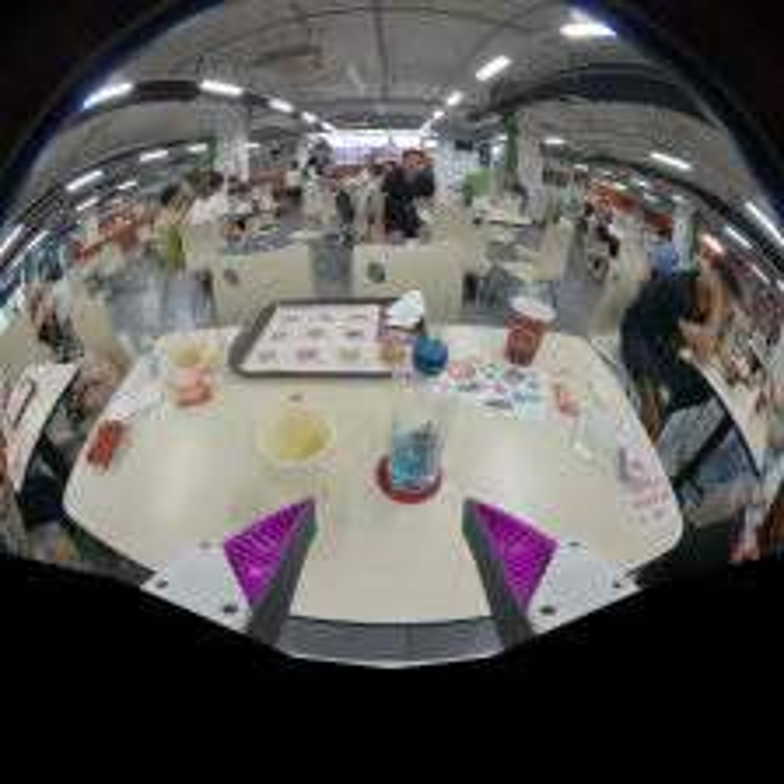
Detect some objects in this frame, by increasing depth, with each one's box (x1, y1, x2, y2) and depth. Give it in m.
- clear plastic water bottle: [388, 340, 458, 494]; 0.257 m
- red round coaster: [378, 455, 444, 504]; 0.391 m
- colorful printed paper sheet: [574, 410, 626, 476]; 0.452 m
- red sauce packet: [178, 385, 210, 406]; 0.500 m
- red paper cup: [508, 298, 556, 368]; 0.524 m
- red sauce packet: [553, 385, 581, 416]; 0.525 m
- colorful printed paper sheet: [452, 350, 546, 424]; 0.555 m
- brown serving tray: [228, 298, 441, 378]; 0.635 m
- colorful printed paper sheet: [242, 304, 416, 374]; 0.635 m
- crumpled white napkin: [388, 290, 427, 329]; 0.687 m
- beige chair: [354, 238, 462, 326]; 0.824 m
- beige chair: [214, 245, 315, 326]; 0.848 m
- beige chair: [588, 259, 640, 385]; 1.171 m
- beige chair: [434, 203, 494, 312]; 1.604 m
- beige chair: [178, 220, 217, 273]; 1.676 m
- beige chair: [497, 224, 574, 308]; 1.716 m

